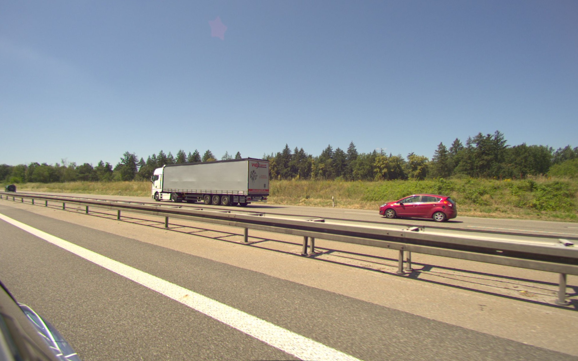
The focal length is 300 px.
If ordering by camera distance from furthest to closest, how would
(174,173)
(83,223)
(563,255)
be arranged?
(174,173) > (83,223) > (563,255)

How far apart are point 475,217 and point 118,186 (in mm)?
69038

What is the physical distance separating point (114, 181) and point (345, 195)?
65076 millimetres

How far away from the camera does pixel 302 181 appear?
3651 cm

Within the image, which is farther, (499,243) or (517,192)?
(517,192)

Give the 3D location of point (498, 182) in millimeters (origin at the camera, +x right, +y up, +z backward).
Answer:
(17170, -206, -24151)

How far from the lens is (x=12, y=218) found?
12.4 m

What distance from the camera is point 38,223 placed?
35.2 feet

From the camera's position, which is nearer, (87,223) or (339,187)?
(87,223)

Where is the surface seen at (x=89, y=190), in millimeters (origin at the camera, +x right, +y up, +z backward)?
(-49771, -2656, -76518)

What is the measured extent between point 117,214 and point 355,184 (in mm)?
23100

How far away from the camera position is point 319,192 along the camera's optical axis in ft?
108

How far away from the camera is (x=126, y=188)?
208 ft

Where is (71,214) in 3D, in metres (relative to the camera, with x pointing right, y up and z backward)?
(-9.83, -1.59, -13.89)

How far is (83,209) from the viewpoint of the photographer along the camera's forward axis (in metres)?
17.2

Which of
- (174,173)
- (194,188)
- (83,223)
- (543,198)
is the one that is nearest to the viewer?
(83,223)

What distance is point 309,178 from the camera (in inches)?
1443

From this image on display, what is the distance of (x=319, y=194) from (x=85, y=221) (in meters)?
23.9

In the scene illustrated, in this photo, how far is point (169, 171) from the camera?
3226 cm

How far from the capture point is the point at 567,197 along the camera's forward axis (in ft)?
65.5

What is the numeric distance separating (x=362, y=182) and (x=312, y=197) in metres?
5.57

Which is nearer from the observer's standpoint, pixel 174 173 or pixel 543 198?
pixel 543 198

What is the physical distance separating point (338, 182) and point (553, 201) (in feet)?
58.7
